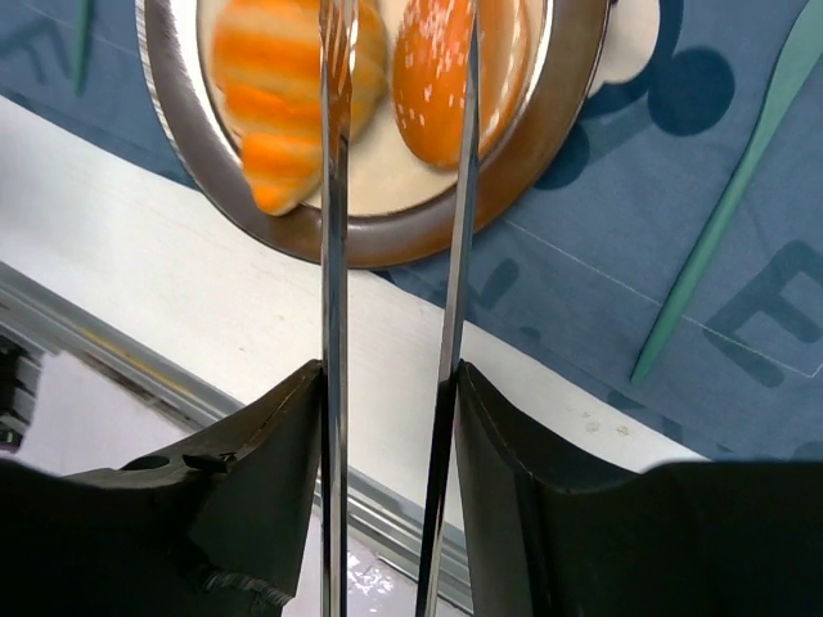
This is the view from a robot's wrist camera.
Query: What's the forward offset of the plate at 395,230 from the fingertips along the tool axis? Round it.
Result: ~11cm.
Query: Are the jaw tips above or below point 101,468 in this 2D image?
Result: Above.
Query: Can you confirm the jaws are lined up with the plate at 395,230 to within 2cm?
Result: No.
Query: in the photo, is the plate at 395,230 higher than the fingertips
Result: Yes.
